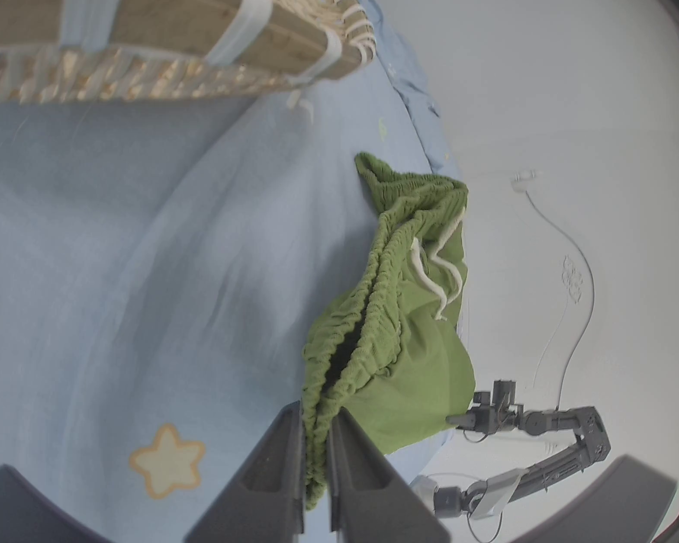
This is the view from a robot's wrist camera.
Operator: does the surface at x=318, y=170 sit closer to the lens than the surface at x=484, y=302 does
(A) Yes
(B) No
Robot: A
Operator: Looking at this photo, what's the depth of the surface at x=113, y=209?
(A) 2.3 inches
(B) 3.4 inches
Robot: A
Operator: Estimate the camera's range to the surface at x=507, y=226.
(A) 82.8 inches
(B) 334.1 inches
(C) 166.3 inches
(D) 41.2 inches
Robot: D
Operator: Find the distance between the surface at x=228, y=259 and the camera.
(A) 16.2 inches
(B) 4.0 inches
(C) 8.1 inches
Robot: B
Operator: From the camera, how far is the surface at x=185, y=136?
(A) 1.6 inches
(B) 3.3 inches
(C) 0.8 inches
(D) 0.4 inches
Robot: B
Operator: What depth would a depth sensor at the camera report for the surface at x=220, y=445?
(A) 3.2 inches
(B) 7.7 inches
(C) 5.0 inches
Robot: A
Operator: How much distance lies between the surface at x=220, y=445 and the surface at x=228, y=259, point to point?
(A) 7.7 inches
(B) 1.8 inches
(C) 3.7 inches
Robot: C
